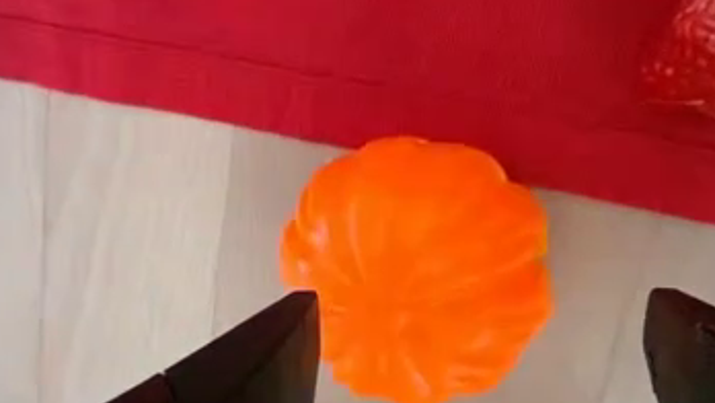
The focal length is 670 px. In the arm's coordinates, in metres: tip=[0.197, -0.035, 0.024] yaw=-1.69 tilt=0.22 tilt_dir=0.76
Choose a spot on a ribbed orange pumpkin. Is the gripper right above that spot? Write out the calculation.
Ribbed orange pumpkin: pixel (416, 270)
Going straight down, the gripper lands at: (465, 316)
Offset right in the image ≈ -0.009 m
Offset up in the image ≈ 0.008 m
Image right, in the arm's axes = (cos(yaw), sin(yaw)) = (cos(-1.69), sin(-1.69)) = (-0.119, -0.993)
Image up, in the arm's axes = (-sin(yaw), cos(yaw)) = (0.993, -0.119)
Move = offset right × image right + offset up × image up = -0.009 × (-0.119, -0.993) + 0.008 × (0.993, -0.119) = (0.009, 0.008) m
New position = tip + move = (0.197, -0.035) + (0.009, 0.008) = (0.206, -0.027) m
Distance to move = √(0.009² + 0.008²) = 0.012 m
Lined up (within 0.02 m)? 0.012 < 0.02, so yes
